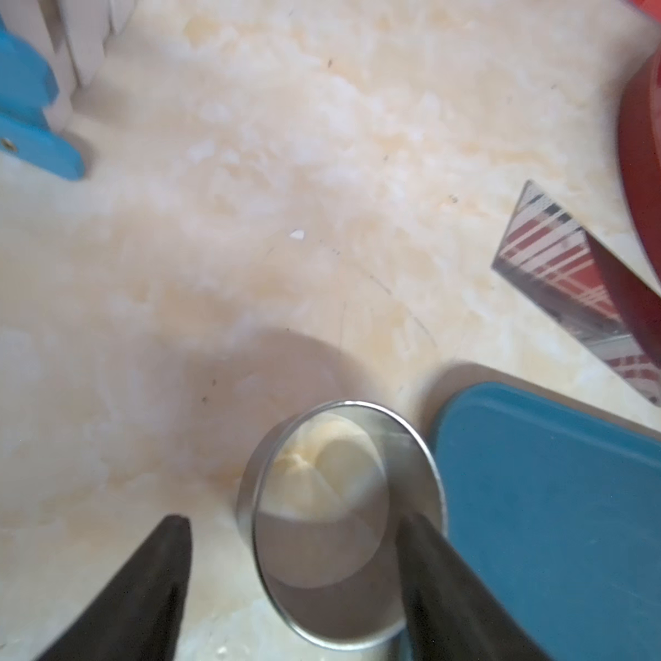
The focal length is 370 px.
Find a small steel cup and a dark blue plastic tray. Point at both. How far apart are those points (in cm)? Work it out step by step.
Small steel cup: at (326, 565), depth ~ 14.6 cm
Dark blue plastic tray: at (643, 554), depth ~ 18.5 cm
Offset in the image plane ~ 16.3 cm
Depth offset = 18.5 - 14.6 = 3.9 cm
Distance = sqrt(offset in the image plane**2 + depth offset**2) = sqrt(16.3**2 + 3.9**2) = 16.8 cm
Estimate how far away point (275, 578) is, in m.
0.140
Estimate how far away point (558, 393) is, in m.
0.200
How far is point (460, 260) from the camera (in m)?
0.201
